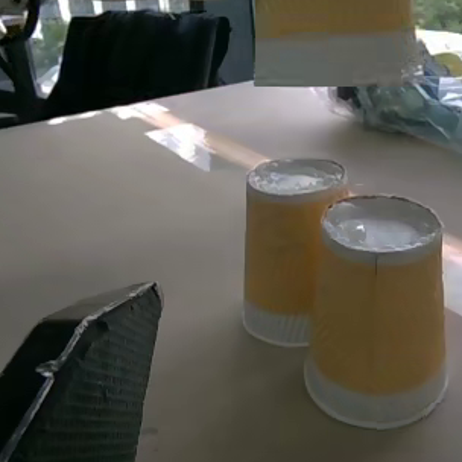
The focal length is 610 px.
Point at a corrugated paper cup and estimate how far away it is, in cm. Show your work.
Pixel: (377, 360)
Edges: (376, 196), (376, 427)
Apparent size = 427 − 196 = 231 px
Physical size ≈ 10.3 cm
Depth = focal length × physical size ÷ apparent size = 610 × 10.3 ÷ 231 = 27.2 cm
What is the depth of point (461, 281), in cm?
37.0
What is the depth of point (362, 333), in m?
0.258
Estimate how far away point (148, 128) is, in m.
0.710
